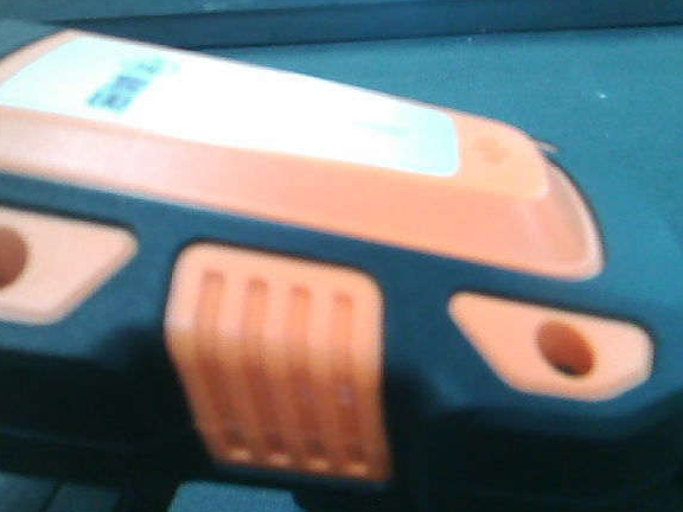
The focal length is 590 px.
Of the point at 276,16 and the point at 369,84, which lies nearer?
the point at 369,84

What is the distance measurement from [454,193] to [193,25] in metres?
0.684

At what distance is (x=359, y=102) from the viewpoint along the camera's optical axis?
0.078 m

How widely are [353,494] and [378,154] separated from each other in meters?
0.038

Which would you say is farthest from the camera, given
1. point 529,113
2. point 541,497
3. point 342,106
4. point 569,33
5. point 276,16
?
point 276,16

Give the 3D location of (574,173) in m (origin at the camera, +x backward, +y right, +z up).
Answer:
(-0.072, 0.028, 0.010)

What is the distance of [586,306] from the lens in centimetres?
5.6

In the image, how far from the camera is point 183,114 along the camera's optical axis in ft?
0.217

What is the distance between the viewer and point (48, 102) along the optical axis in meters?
0.064

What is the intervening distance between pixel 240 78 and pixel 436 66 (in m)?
0.519

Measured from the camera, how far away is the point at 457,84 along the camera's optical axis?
52.1 centimetres

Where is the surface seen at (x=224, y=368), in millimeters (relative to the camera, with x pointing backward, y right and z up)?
(-54, -10, -10)

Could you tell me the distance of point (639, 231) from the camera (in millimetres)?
64

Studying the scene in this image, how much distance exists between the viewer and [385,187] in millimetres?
62

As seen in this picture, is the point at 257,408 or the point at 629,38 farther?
the point at 629,38

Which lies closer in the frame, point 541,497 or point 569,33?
point 541,497

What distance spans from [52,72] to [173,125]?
0.058 ft

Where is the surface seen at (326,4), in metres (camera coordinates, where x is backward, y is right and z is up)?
(-0.632, -0.016, 0.274)

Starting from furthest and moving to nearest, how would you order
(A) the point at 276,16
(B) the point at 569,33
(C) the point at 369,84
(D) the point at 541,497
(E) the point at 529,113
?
(A) the point at 276,16
(B) the point at 569,33
(C) the point at 369,84
(E) the point at 529,113
(D) the point at 541,497

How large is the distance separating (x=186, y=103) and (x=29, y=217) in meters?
0.023

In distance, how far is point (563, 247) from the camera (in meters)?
0.060

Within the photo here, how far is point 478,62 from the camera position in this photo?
55.9cm
